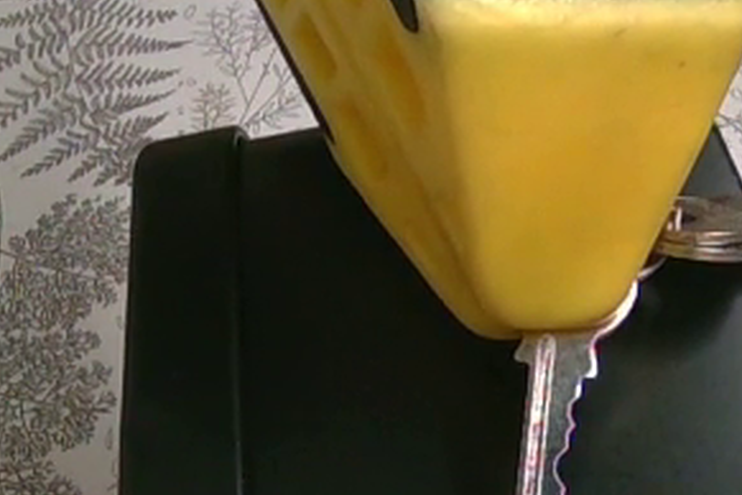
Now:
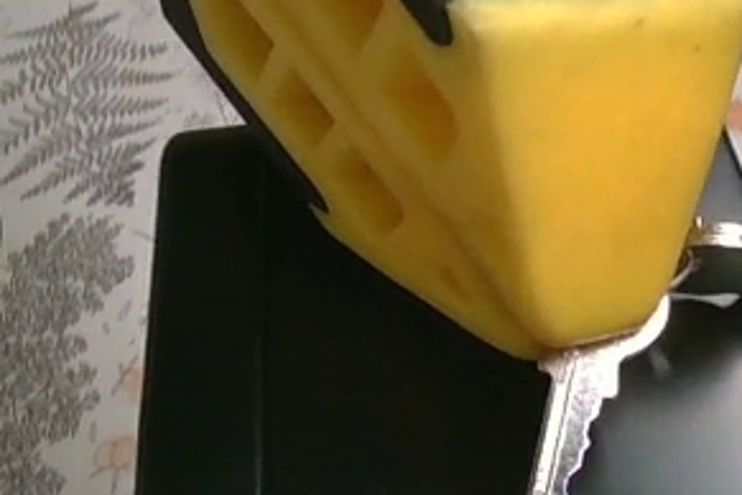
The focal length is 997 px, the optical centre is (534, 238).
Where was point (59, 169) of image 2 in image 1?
[63, 145]
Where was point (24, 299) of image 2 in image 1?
[28, 289]
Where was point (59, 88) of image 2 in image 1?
[60, 55]
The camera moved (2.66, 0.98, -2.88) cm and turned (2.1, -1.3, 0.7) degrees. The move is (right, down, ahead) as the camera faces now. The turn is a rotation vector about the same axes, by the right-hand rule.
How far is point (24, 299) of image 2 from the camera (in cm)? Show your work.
Match in image 1: (28, 289)
Lens distortion: small
Corrected for the turn = (28, 289) rotated by (-2.1, 1.3, -0.7) degrees = (56, 331)
Disparity in x = 56 − 24 = 32 px
Pixels from centre = 56 − 534 = -478 px
Depth = (focal length × move right − pixels from centre × move ahead) / disparity = (997 × 2.66 − (-478) × (-2.88)) / 32 = (2652.02 − 1376.64) / 32 = 1275.38 / 32 = 39.9 cm
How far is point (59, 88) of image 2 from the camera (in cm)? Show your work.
Match in image 1: (60, 55)
Lens distortion: small
Corrected for the turn = (60, 55) rotated by (-2.1, 1.3, -0.7) degrees = (88, 100)
Disparity in x = 88 − 59 = 29 px
Pixels from centre = 88 − 534 = -446 px
Depth = (focal length × move right − pixels from centre × move ahead) / disparity = (997 × 2.66 − (-446) × (-2.88)) / 29 = (2652.02 − 1284.48) / 29 = 1367.54 / 29 = 47.2 cm
